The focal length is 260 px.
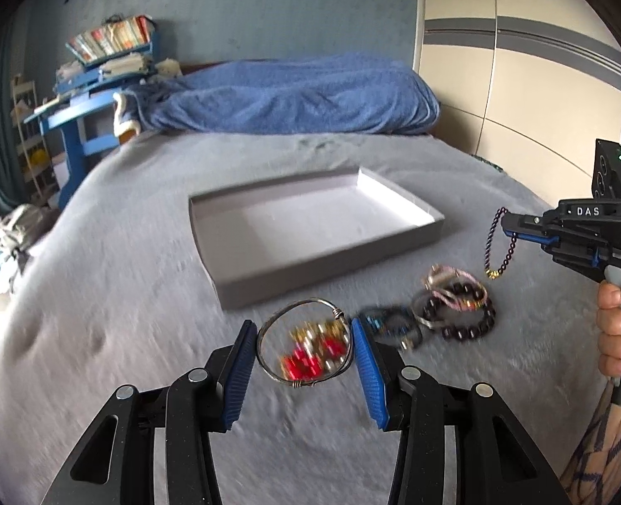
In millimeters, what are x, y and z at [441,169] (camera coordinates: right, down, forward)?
(368, -236, 629)

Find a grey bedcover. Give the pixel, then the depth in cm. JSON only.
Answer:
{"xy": [139, 279], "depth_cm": 23.4}

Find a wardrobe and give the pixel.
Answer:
(514, 79)

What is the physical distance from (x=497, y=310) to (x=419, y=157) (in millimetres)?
602

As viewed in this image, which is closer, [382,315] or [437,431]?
[437,431]

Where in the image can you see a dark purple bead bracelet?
[490,246]

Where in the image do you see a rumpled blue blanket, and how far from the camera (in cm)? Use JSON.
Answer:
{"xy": [297, 95], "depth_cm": 88.7}

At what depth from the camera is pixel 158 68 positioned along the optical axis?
1065 mm

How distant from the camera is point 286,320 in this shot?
211mm

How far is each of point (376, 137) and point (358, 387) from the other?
3.048 ft

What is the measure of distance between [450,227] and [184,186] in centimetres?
47.2

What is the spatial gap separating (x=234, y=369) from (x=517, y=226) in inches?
9.59

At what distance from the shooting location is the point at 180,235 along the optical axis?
0.303 m

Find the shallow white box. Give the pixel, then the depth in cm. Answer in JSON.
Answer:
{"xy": [306, 279], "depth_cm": 23.2}

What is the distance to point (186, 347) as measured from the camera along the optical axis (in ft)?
0.593

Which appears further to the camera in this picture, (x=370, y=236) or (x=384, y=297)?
(x=370, y=236)

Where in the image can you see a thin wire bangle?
[264,362]

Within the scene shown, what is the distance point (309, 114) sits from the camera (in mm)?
904

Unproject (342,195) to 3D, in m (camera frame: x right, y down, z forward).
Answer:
(0.052, -0.091, 0.407)

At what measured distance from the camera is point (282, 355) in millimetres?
184

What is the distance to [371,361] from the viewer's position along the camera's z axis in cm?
8.2

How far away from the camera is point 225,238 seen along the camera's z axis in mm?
302

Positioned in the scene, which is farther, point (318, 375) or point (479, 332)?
point (479, 332)
